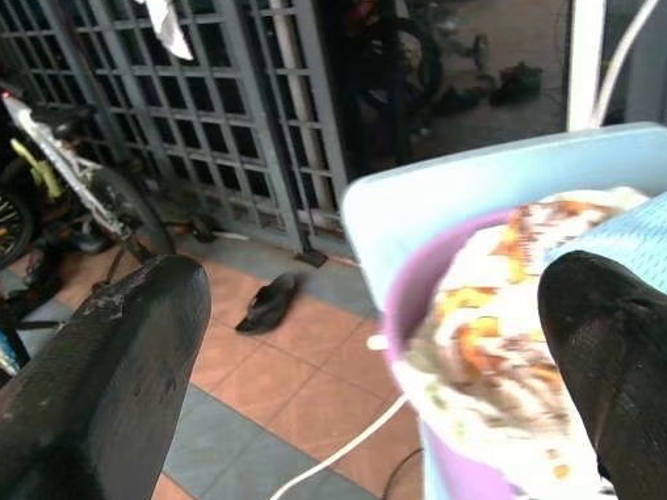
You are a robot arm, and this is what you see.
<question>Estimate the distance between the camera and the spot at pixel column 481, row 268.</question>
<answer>~488 mm</answer>
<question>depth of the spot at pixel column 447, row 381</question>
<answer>~406 mm</answer>
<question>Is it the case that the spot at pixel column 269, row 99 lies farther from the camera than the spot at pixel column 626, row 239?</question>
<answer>yes</answer>
